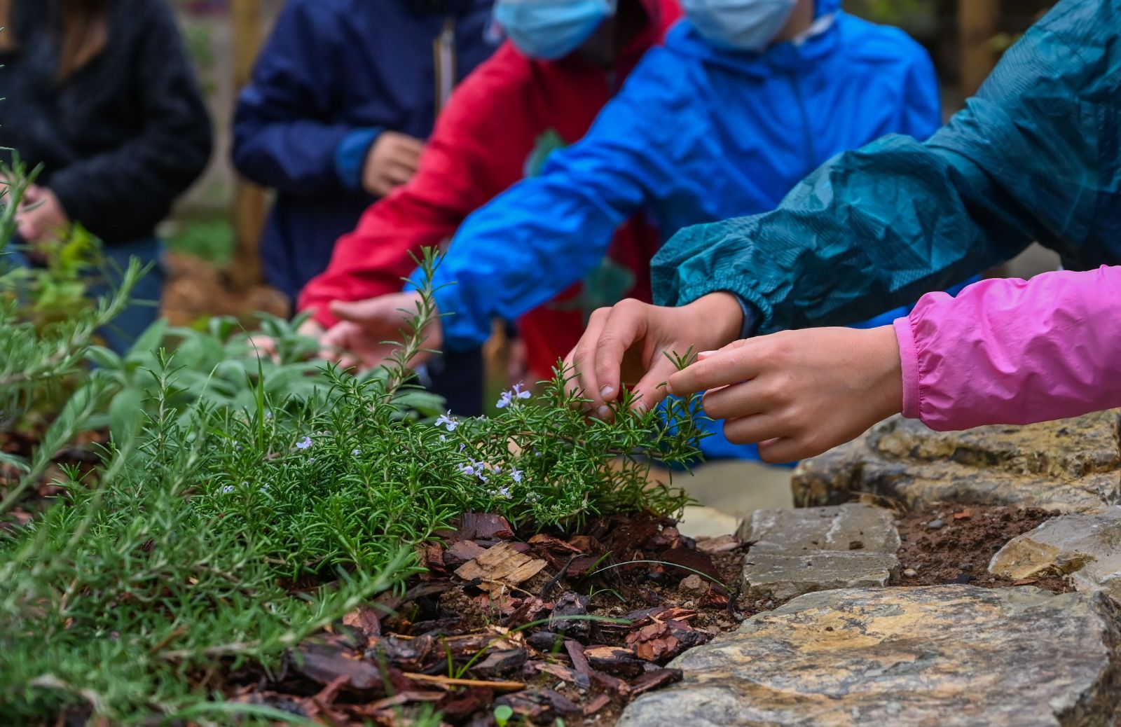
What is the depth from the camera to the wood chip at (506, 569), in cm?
133.1
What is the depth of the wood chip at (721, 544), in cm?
147.7
